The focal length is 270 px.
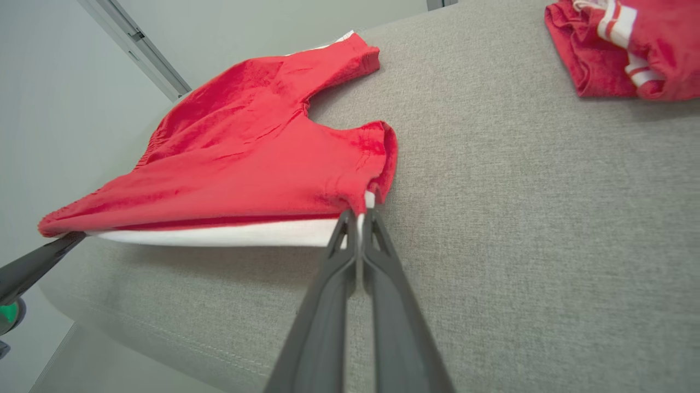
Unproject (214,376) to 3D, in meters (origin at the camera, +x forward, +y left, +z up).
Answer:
(0.196, 0.099, -0.136)

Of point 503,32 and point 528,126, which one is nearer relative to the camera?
point 528,126

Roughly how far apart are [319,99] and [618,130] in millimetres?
251

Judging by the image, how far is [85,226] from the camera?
22.6 cm

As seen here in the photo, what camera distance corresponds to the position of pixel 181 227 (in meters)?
0.196

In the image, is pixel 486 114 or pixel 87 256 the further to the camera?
pixel 87 256

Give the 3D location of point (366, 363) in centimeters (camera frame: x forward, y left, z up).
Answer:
(15.2, -1.0, -9.6)

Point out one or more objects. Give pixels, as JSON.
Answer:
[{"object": "leg hem", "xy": [372, 186]}]

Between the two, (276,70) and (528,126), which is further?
(276,70)

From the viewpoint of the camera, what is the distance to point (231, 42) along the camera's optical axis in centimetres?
91.4

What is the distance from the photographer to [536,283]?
133 millimetres

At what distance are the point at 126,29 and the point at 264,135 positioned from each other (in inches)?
42.92

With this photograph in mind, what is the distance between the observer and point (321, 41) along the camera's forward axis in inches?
32.55

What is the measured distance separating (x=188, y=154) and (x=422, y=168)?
225 millimetres

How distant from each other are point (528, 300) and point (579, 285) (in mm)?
24

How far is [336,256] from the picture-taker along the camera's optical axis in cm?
8.2

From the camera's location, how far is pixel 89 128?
776mm

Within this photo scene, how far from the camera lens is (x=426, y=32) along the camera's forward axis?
31.9 cm
